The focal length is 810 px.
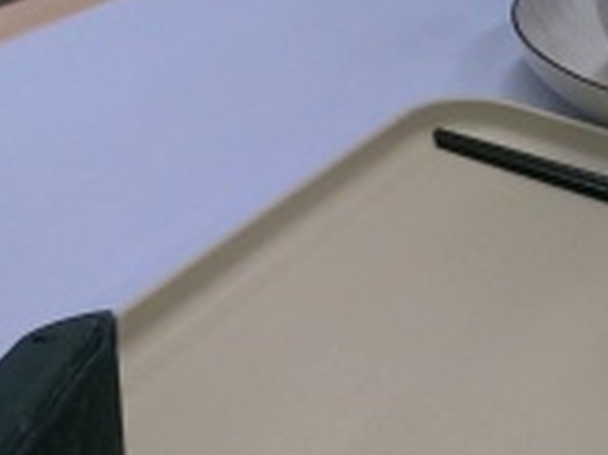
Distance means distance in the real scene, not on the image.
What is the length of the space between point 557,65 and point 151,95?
174 mm

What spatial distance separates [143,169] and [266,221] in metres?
0.073

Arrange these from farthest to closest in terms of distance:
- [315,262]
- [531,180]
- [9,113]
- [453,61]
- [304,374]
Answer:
1. [453,61]
2. [9,113]
3. [531,180]
4. [315,262]
5. [304,374]

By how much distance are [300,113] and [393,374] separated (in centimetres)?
15.9

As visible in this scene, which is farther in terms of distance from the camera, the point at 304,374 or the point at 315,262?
the point at 315,262

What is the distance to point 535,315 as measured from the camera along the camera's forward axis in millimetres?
242

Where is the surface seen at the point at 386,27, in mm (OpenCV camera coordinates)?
(42, -100, 426)

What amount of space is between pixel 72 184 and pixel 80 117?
2.10 inches

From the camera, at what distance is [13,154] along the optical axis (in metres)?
0.333

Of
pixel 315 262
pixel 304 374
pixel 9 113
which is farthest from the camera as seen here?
pixel 9 113

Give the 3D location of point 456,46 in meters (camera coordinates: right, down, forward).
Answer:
(0.074, -0.086, 0.403)

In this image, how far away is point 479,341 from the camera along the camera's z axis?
0.767 feet

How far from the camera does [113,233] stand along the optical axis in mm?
286

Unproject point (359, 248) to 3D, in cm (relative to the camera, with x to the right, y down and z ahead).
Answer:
(1.9, 0.7, 27.2)

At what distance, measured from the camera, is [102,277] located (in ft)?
0.876

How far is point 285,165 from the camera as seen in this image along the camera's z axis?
0.320 meters

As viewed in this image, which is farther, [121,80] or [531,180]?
[121,80]

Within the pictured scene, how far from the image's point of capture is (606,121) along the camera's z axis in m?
0.312

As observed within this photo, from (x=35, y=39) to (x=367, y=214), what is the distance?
0.232 m

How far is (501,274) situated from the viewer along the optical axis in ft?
0.849

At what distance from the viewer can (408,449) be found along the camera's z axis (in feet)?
0.664

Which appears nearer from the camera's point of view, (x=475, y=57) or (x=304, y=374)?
(x=304, y=374)

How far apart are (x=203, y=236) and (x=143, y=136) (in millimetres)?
79
